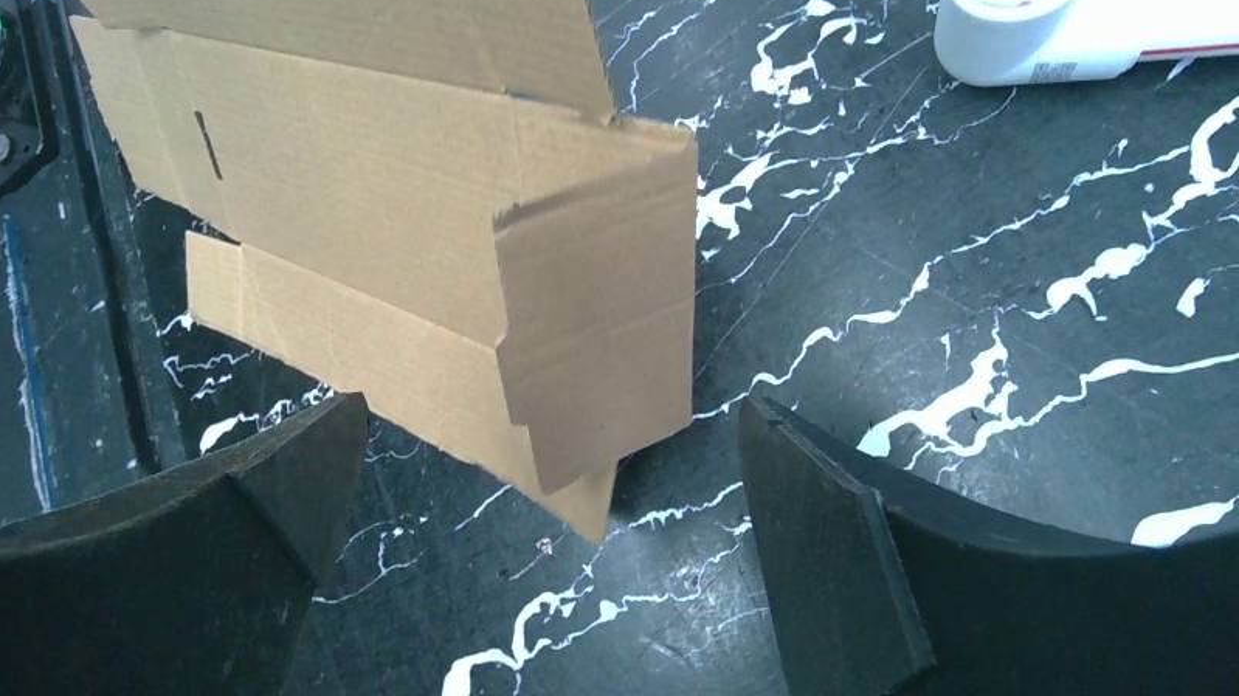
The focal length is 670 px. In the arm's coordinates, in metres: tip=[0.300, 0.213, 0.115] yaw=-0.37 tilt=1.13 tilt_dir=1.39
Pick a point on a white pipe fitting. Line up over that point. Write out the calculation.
White pipe fitting: pixel (1049, 14)
Spot straight below the gripper: (597, 422)
Gap right in the image ≈ 0.120 m
Gap up in the image ≈ 0.099 m
Image right, in the arm's axes = (cos(yaw), sin(yaw)) = (cos(-0.37), sin(-0.37)) = (0.932, -0.362)
Image up, in the arm's axes = (-sin(yaw), cos(yaw)) = (0.362, 0.932)
Move = gap right × image right + gap up × image up = 0.120 × (0.932, -0.362) + 0.099 × (0.362, 0.932) = (0.148, 0.049) m
Goal = tip + move = (0.300, 0.213) + (0.148, 0.049) = (0.448, 0.262) m
Length of the move = √(0.148² + 0.049²) = 0.156 m
Lined up before the move (within 0.02 m)? 0.156 ≥ 0.02, so no
